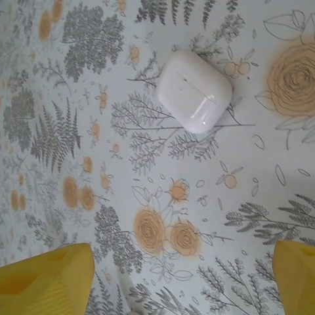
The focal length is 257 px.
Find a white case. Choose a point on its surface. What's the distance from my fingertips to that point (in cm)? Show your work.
Where the fingertips would meet: at (183, 254), depth ≈ 9.3 cm
White case: at (195, 90), depth ≈ 16.9 cm
Ahead = object depth - fingertip depth = 16.9 - 9.3 = 7.6 cm
Right of the fingertips ≈ 0.9 cm
Down from the fingertips ≈ -7.9 cm
Total distance = √(ahead² + right² + down²) = √(7.6² + 0.9² + (-7.9)²) = 11.0 cm
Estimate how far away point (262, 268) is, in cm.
16.5
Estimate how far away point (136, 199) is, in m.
0.24
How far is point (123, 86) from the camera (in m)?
0.25
